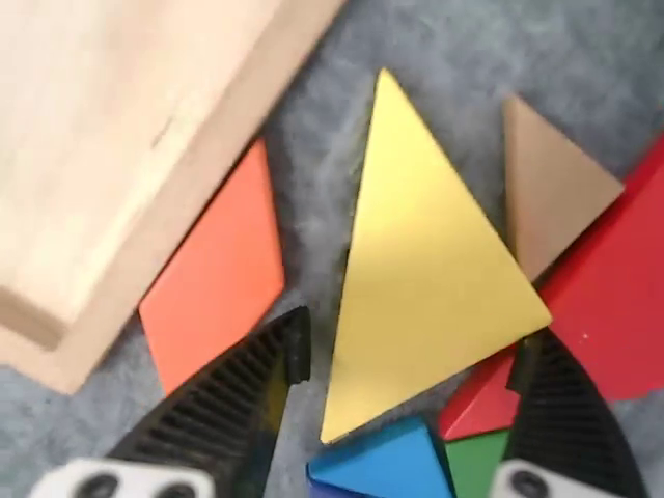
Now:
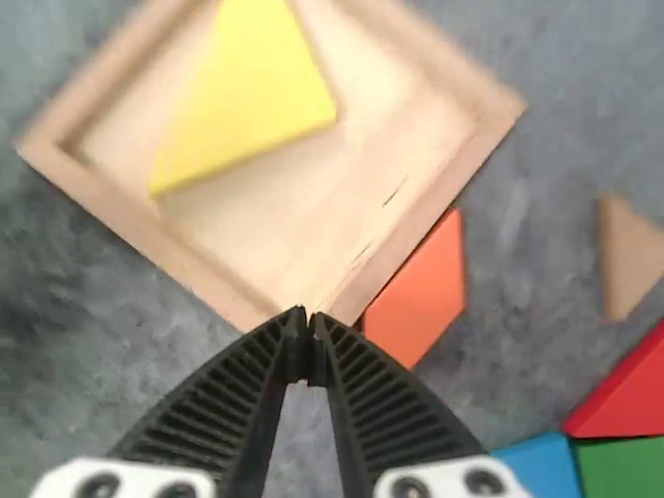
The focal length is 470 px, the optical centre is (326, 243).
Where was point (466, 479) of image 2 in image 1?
on the gripper
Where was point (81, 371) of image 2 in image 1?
out of view
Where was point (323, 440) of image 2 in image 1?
hidden
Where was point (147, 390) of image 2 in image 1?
out of view
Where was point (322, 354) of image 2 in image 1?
on the gripper
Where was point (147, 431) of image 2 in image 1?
on the gripper
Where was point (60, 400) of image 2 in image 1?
out of view
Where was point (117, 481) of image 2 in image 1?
on the gripper
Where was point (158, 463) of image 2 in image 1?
on the gripper
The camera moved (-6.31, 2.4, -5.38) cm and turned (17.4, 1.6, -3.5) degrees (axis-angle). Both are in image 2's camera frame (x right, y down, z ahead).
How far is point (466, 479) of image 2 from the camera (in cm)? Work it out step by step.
Same point in image 1: it moves with the camera, so can't triangulate
Estimated depth ≈ 7.3 cm
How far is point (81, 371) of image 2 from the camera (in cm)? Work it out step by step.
Same point in image 1: out of view, so can't triangulate
Estimated depth ≈ 16.3 cm
